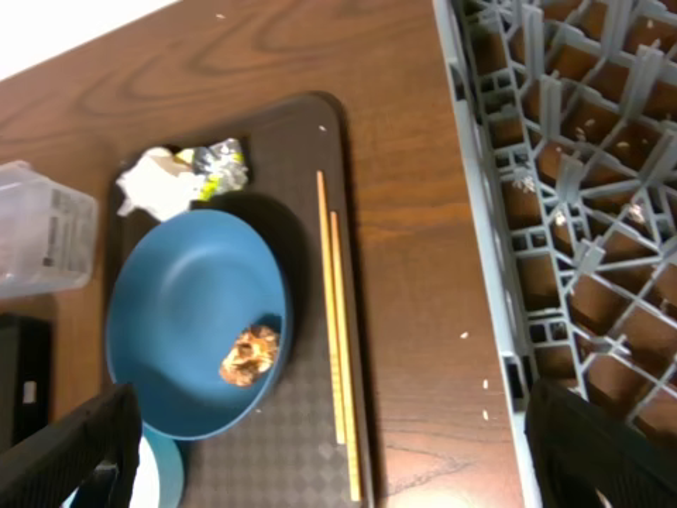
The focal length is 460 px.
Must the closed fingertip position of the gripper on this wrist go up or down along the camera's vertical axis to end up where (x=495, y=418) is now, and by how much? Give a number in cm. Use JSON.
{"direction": "down", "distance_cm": 8.6}

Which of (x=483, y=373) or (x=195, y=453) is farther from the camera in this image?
(x=195, y=453)

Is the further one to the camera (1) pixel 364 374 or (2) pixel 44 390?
(2) pixel 44 390

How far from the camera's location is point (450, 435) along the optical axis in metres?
0.347

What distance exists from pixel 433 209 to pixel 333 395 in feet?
0.584

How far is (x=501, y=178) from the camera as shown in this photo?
352mm

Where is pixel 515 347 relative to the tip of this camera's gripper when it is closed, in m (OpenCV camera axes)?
(0.100, 0.018, 0.162)

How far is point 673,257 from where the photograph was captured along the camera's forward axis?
28.4cm

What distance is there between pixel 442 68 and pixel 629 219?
20.1 centimetres

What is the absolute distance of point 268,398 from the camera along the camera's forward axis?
411mm

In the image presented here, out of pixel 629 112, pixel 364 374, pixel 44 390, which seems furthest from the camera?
pixel 44 390

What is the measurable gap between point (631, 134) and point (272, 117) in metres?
0.316

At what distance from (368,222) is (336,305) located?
0.259 feet

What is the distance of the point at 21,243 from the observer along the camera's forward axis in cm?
45.7

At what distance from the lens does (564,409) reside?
0.256 feet

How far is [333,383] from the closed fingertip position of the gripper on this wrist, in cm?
30.1

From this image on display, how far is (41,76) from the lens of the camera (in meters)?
0.664

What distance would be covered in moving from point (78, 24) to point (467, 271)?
0.601m

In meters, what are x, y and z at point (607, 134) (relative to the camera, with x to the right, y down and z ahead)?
(0.197, -0.088, 0.334)

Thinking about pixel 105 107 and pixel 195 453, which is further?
pixel 105 107

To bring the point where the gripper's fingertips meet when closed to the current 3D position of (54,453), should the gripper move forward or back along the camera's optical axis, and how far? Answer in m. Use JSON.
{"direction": "back", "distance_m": 0.029}

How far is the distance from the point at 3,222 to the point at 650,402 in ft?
2.488

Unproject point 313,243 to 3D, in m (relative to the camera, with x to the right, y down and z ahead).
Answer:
(-0.022, -0.010, 0.422)

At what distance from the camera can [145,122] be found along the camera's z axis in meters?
0.553

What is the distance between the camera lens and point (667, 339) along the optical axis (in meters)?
0.297

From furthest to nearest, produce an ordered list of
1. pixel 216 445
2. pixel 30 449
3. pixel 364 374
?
pixel 216 445
pixel 364 374
pixel 30 449

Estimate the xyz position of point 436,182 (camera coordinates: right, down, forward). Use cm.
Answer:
(8.3, -6.1, 38.9)
